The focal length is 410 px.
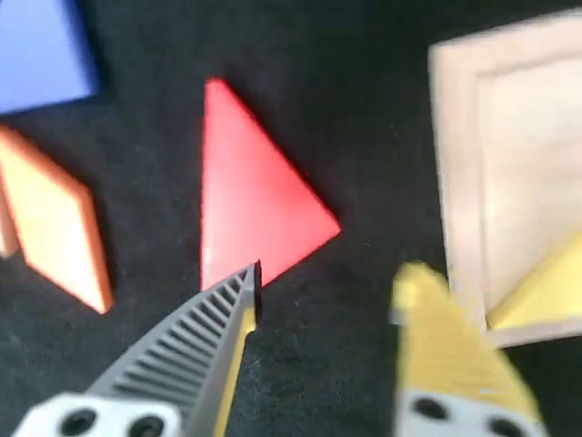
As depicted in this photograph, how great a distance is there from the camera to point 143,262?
0.525 ft

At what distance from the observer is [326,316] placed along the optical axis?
16.9 cm

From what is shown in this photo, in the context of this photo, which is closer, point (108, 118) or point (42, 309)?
point (108, 118)

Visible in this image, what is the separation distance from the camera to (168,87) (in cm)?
13.5

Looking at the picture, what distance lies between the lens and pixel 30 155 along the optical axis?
141 millimetres

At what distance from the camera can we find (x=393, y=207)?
0.150 metres

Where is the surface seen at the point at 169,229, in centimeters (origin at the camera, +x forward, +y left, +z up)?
(15.5, 4.2, -0.6)

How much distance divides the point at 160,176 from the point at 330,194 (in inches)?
2.40

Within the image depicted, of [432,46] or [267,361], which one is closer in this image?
[432,46]

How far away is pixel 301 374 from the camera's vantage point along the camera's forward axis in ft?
0.593

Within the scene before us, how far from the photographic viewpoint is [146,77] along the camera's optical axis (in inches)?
5.28

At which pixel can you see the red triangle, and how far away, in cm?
(251, 205), 14.5 cm

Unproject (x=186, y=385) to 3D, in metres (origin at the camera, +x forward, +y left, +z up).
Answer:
(0.081, 0.018, -0.033)

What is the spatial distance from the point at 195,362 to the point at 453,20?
4.74 inches

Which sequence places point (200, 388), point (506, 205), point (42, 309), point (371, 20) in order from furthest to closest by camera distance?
point (42, 309) → point (506, 205) → point (371, 20) → point (200, 388)

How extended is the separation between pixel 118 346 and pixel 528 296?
166 millimetres

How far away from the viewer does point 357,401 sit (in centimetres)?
18.7

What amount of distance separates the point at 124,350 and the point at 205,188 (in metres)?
0.083
